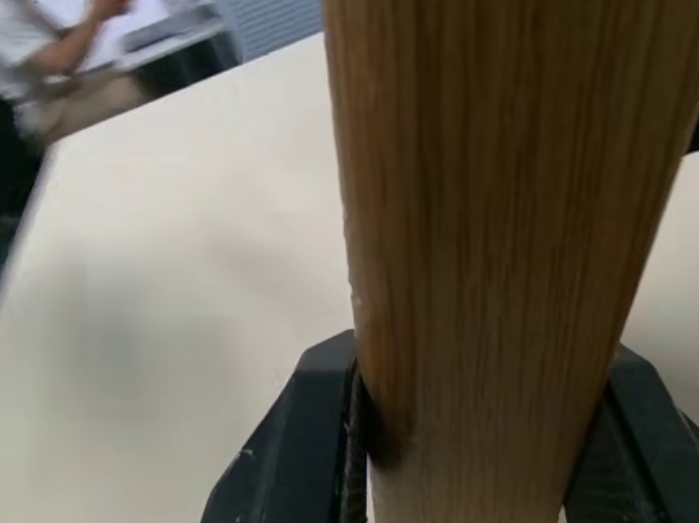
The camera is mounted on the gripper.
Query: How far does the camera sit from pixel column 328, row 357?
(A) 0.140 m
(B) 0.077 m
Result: B
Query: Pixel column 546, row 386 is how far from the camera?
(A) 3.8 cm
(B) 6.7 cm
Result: B
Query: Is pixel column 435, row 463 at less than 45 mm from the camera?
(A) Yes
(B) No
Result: B
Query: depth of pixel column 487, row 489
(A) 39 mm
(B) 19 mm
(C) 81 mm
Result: C
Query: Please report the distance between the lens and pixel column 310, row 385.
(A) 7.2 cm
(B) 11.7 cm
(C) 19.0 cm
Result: A
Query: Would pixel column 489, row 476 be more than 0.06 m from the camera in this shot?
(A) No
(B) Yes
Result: B
